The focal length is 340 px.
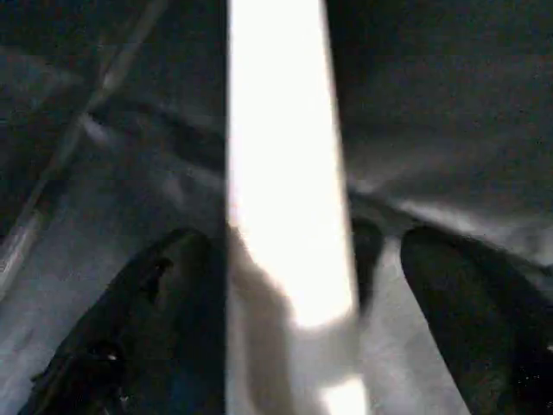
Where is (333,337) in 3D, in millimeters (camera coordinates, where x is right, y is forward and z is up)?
(13, 77, -29)

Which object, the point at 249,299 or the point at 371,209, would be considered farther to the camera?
the point at 371,209

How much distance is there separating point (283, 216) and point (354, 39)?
0.357ft

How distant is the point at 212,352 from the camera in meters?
0.118

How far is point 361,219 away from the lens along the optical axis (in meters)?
0.134

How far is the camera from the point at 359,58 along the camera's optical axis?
0.492 ft

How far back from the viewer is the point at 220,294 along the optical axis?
0.122 m

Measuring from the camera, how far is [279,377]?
0.075 metres

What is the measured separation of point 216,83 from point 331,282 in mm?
100

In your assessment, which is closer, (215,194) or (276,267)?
(276,267)

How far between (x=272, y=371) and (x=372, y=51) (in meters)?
0.138

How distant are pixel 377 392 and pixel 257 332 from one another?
0.068 m

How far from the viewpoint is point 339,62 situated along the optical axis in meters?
0.149

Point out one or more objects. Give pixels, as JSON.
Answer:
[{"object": "leg", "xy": [285, 199]}]

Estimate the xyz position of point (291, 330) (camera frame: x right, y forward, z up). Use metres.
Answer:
(0.003, 0.077, -0.027)

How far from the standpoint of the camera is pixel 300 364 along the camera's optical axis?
7.5 cm

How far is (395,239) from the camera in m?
0.133
